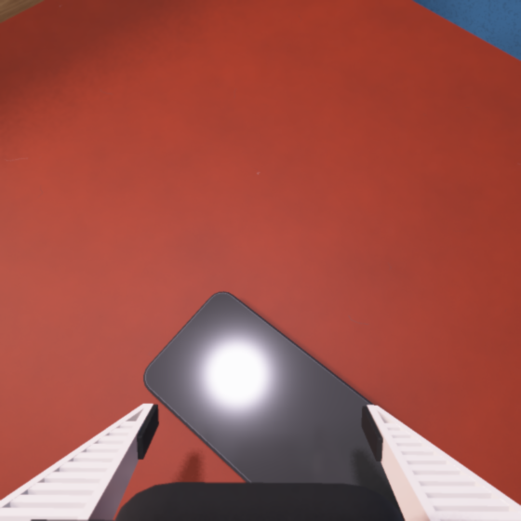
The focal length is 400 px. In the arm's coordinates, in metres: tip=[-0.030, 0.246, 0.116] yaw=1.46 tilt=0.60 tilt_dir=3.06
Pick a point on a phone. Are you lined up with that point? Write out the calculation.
Phone: at (263, 401)
Spot straight below the gripper: (262, 425)
Offset right in the image ≈ 0.001 m
Offset up in the image ≈ 0.012 m
Image right, in the arm's axes = (cos(yaw), sin(yaw)) = (cos(1.46), sin(1.46)) = (0.111, 0.994)
Image up, in the arm's axes = (-sin(yaw), cos(yaw)) = (-0.994, 0.111)
Move = offset right * image right + offset up * image up = 0.001 * (0.111, 0.994) + 0.012 * (-0.994, 0.111) = (-0.012, 0.002) m
Target = tip + move = (-0.030, 0.246) + (-0.012, 0.002) = (-0.042, 0.248) m
Length of the move = sqrt((-0.012)^2 + 0.002^2) = 0.012 m
Lined up (within 0.02 m)? 0.012 < 0.02, so yes
